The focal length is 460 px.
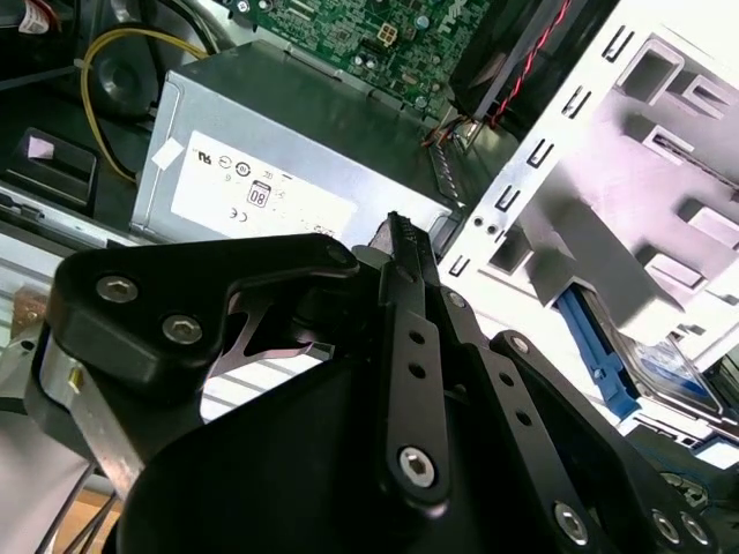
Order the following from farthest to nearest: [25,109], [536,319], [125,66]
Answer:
[536,319], [125,66], [25,109]

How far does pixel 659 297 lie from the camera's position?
24.7 cm

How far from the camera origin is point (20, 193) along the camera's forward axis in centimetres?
20.5

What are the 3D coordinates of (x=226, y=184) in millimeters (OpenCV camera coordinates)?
(-64, -41, 207)

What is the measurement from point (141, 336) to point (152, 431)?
0.014 m

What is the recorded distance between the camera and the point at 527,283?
410 millimetres

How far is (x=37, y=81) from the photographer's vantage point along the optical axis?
312mm

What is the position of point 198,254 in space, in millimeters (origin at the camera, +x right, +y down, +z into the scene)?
(-34, -4, 91)

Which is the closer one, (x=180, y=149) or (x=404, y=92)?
(x=180, y=149)

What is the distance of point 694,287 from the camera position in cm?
38.8

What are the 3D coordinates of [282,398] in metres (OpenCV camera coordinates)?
(-0.014, 0.020, 0.074)

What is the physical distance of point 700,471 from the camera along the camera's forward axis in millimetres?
1785

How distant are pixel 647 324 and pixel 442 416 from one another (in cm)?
23.2

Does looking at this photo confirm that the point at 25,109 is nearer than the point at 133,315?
No

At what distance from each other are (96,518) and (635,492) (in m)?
0.560

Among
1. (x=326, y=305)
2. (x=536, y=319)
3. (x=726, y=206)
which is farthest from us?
(x=536, y=319)

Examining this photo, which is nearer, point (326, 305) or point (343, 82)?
point (326, 305)

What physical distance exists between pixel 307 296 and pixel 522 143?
0.118 meters

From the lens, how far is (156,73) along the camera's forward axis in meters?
0.323

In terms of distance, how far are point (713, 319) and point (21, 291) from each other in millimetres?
661

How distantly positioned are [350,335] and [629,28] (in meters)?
0.144

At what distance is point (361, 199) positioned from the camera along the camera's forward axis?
208mm

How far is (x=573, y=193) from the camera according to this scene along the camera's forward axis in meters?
0.361
